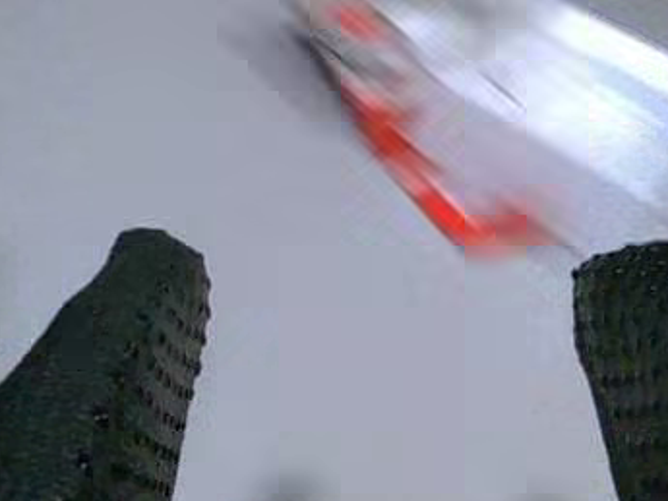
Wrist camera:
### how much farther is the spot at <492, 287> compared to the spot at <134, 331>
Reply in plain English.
The gap is 166 mm.

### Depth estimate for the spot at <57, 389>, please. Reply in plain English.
68 mm, roughly.

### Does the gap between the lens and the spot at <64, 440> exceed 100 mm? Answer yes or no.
No.

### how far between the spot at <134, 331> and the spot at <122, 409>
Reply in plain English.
Roughly 9 mm in a straight line.

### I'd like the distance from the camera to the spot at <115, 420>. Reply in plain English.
Approximately 68 mm.

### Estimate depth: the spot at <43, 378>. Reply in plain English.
69 mm.

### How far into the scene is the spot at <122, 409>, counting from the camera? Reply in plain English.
70 mm or so.

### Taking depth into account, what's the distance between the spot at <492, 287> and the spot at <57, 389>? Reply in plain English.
~189 mm

